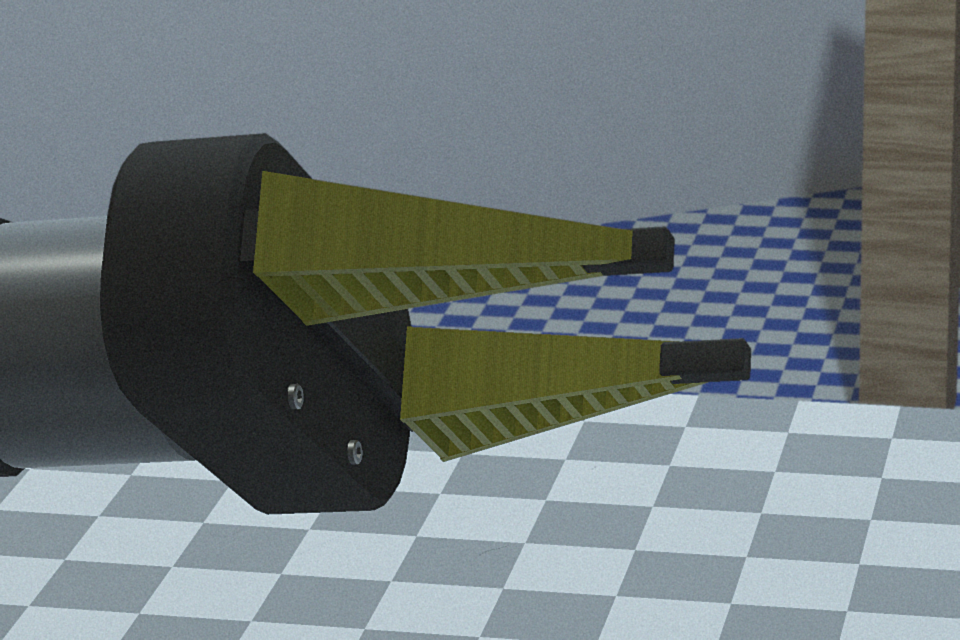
How far is it from the point at (203,119) over to the point at (800,331) (centimetres)? Format: JSON Answer: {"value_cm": 65}
How far does the point at (203,119) lie from the point of view of this shot (centimetres)? Format: JSON Answer: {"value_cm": 355}
Which would the camera see as farther away: the point at (921,437) or the point at (535,21)? Format: JSON Answer: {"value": "point at (535,21)"}
Let me know whether the point at (800,331) is farther from the camera than 460cm. Format: JSON Answer: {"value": false}
Depth reading at the point at (447,309) (centimetres)? Format: JSON Answer: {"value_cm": 351}
Estimate depth: the point at (122,378). Answer in centimetres. Format: JSON Answer: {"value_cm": 67}
Give the depth of the point at (28,370) relative to the camera. Answer in centimetres. Format: JSON Answer: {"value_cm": 70}
